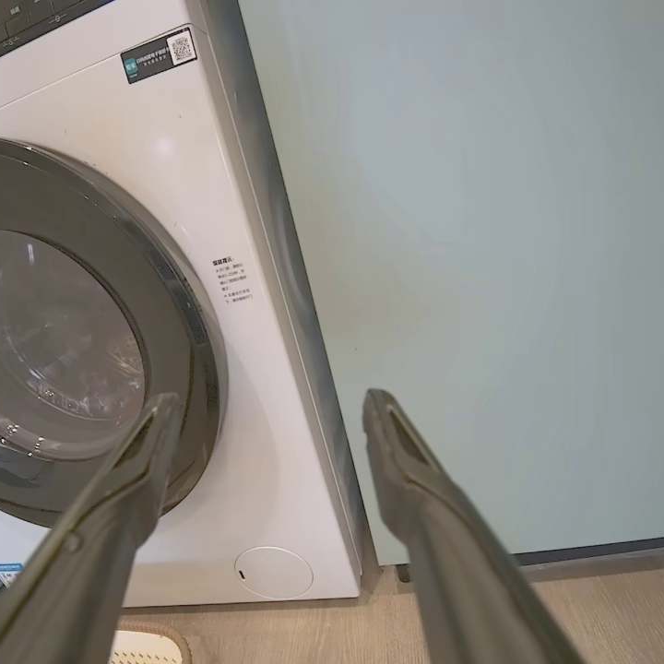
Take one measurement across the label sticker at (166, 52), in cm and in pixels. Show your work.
Actual span ≈ 6.6 cm
Edge pixels: (124, 69), (193, 42)
Span in pixels = √((193 - 124)² + (69 - 42)²) = 74 px
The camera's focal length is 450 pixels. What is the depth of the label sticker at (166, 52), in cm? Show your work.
Depth = focal length × actual span / span in pixels = 450 × 6.6 / 74 = 40.1 cm
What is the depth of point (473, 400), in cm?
48.6
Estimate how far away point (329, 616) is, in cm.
64.1
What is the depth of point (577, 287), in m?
0.426
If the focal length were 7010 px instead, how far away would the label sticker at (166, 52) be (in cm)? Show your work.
Depth = focal length × actual span / span in pixels = 7010 × 6.6 / 74 = 625.2 cm
